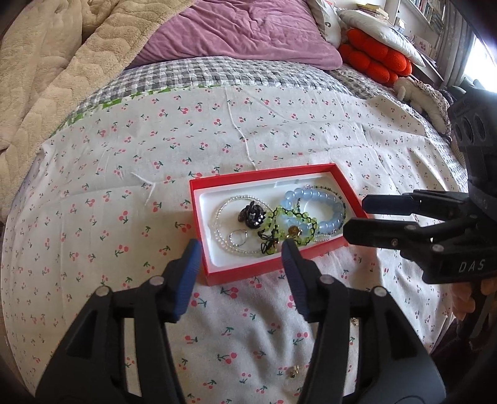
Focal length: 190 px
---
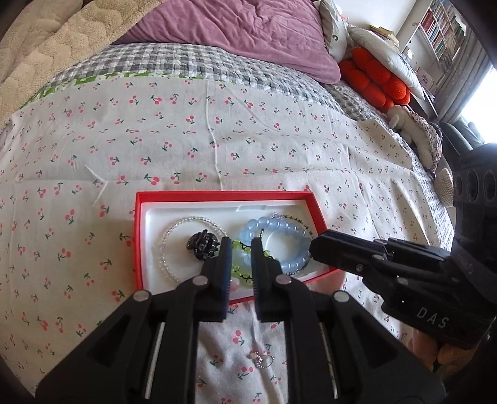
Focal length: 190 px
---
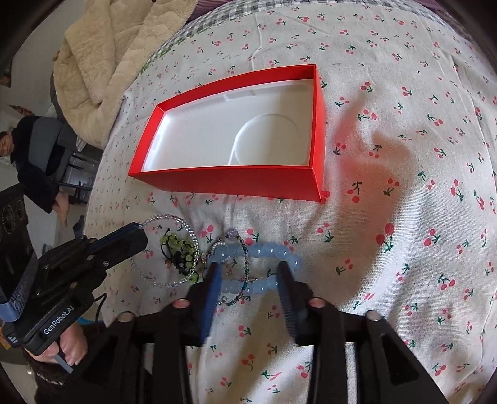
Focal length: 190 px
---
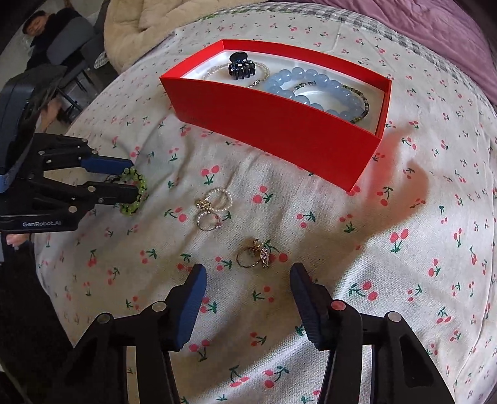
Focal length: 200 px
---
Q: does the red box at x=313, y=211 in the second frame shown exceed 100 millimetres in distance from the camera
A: Yes
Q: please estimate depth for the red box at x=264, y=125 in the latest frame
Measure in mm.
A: Close to 129 millimetres.
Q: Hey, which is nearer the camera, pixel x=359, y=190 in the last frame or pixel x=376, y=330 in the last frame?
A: The nearer one is pixel x=376, y=330 in the last frame.
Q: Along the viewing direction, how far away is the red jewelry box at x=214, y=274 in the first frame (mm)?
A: Roughly 135 millimetres from the viewpoint.
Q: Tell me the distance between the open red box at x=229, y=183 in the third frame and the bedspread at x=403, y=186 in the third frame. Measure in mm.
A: About 123 millimetres.
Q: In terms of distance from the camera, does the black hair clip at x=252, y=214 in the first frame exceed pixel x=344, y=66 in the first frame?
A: No
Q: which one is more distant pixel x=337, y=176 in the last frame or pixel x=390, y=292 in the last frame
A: pixel x=337, y=176 in the last frame
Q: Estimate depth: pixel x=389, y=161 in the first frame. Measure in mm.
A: It's 324 millimetres away.
